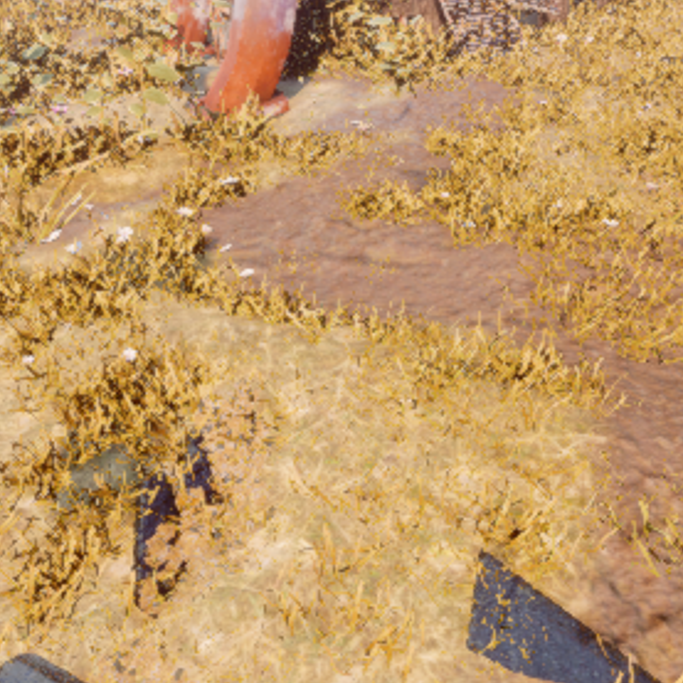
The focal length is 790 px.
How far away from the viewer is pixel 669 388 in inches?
343

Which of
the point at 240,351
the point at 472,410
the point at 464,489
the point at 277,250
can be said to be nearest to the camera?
the point at 464,489

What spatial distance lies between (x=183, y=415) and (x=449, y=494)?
2811 mm

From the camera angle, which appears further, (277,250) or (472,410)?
(277,250)

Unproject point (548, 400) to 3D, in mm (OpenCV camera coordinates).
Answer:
(1958, 553, 7784)

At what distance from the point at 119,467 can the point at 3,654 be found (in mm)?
2021

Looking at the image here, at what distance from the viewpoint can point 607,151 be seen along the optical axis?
553 inches

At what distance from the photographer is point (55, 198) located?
43.1 ft

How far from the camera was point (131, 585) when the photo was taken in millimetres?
6367

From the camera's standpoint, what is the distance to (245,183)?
44.6 ft

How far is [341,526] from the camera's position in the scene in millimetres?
6818

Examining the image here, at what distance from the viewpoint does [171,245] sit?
11.5 meters

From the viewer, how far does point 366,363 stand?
841 cm

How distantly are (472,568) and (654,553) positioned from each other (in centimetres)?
137

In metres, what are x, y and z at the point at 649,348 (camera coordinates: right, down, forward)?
(3.51, 0.07, 9.39)

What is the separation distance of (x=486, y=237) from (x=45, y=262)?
6484 millimetres

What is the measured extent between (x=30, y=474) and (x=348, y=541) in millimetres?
3246

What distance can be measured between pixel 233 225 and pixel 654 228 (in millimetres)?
6276

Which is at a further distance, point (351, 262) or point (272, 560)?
point (351, 262)

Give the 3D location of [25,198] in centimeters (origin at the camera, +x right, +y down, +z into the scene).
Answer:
(-590, -267, 1418)

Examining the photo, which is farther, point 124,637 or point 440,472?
point 440,472

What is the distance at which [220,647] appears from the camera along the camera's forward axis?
6.11 meters

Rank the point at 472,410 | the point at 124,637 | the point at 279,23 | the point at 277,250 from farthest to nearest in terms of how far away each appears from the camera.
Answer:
the point at 279,23
the point at 277,250
the point at 472,410
the point at 124,637
